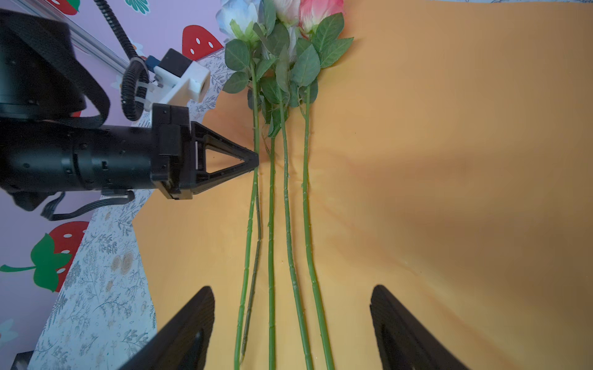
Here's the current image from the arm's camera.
Input: How far back from the lens is the point at [85, 246]?
Output: 0.499 m.
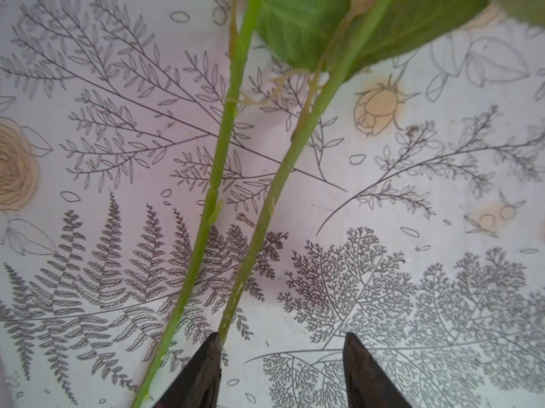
Input: How far back from the lens is the point at [300, 91]?
Output: 0.096 m.
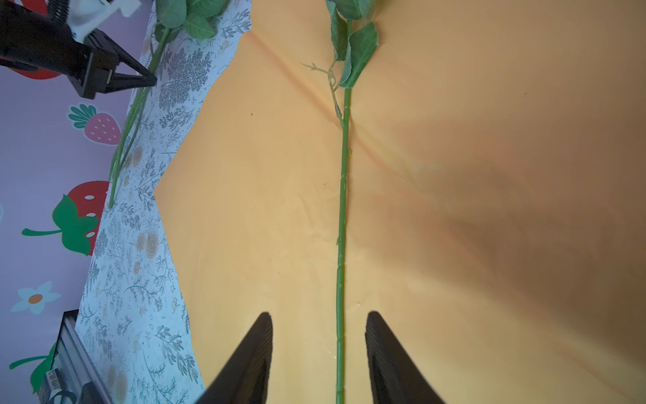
Input: How far back from the lens is the point at [469, 40]?
Output: 0.159 m.
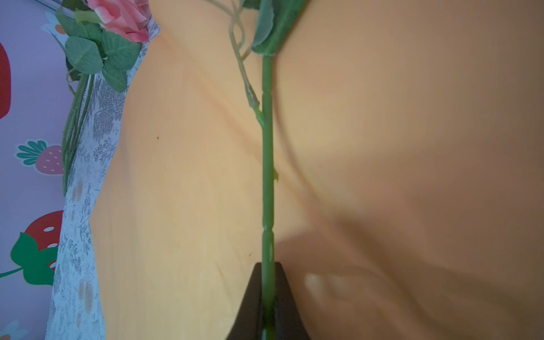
Input: How far back from the lens is the point at [138, 29]?
Output: 0.230 m.
